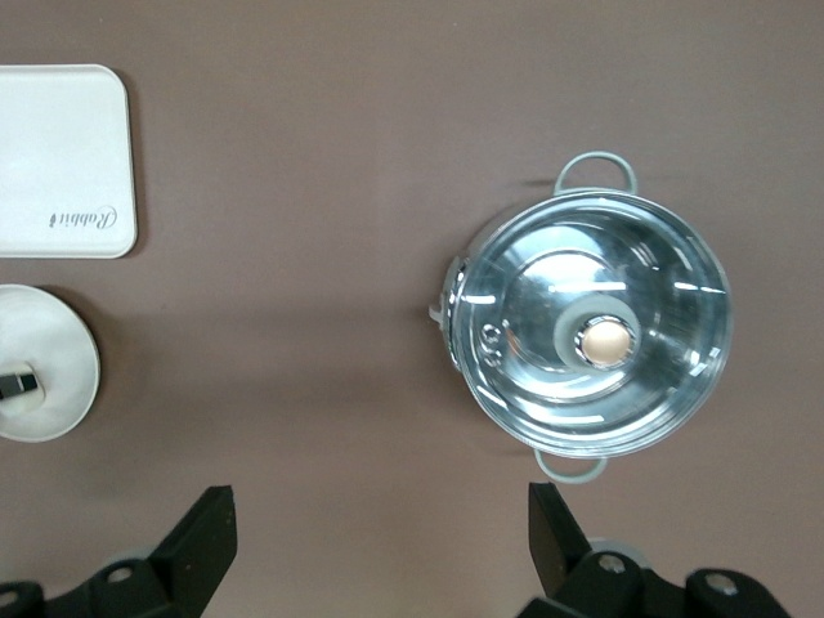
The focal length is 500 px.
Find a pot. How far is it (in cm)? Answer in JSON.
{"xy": [589, 339], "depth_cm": 39.7}
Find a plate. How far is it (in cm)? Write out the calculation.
Position in the image: (45, 380)
Opposite edges: (50, 294), (50, 439)
Span in the image = 439 - 294 = 145 px
True span ≈ 18.7 cm
Distance = focal length · true span / span in the image = 500 · 18.7 / 145 = 64.5 cm
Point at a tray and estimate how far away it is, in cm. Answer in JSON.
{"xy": [65, 160], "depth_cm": 58.5}
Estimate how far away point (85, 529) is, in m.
0.665
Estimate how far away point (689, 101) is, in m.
0.528
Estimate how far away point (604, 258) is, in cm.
53.3
